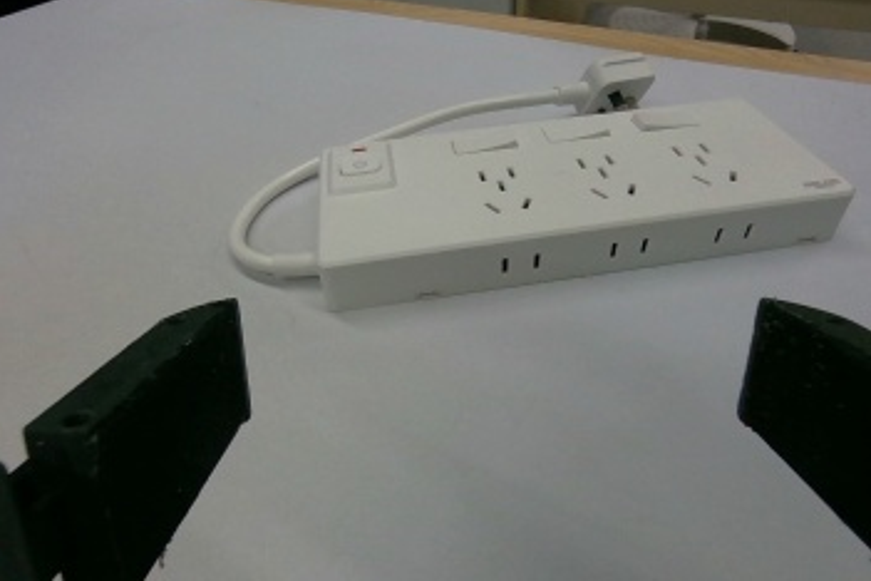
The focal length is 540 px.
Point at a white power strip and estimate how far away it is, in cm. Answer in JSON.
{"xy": [574, 197], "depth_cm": 21.8}
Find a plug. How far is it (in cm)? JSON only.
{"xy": [616, 78], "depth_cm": 28.1}
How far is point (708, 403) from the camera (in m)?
0.174
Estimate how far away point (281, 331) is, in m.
0.207
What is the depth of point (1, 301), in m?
0.227
